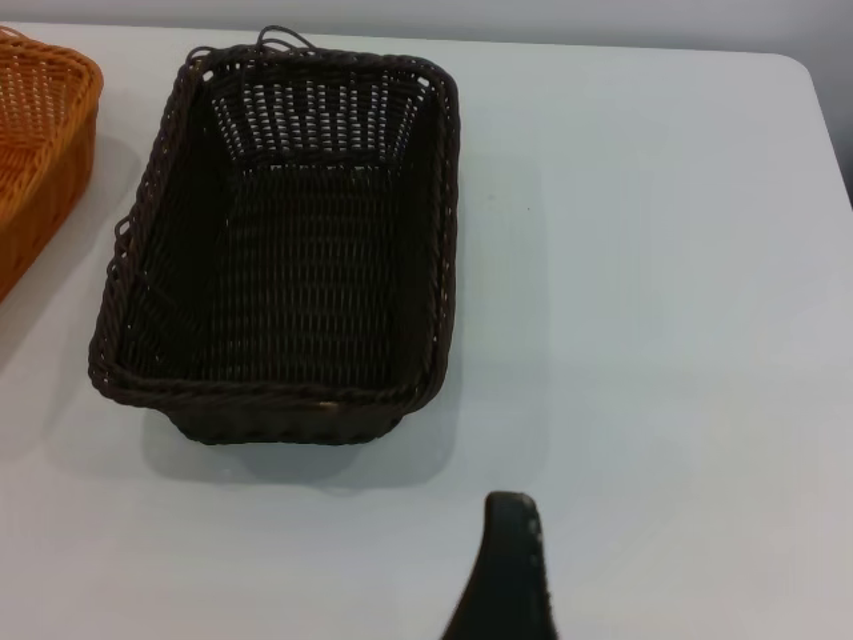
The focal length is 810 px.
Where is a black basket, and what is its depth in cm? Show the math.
Position in the image: (288, 255)
Edges: (249, 441), (336, 49)
Apparent size = √((336 − 249)² + (441 − 49)²) = 402 px
Real size ≈ 27.7 cm
Depth = focal length × real size / apparent size = 810 × 27.7 / 402 = 55.8 cm
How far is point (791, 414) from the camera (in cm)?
52.6
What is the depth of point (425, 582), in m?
0.47
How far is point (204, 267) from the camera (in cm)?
56.3
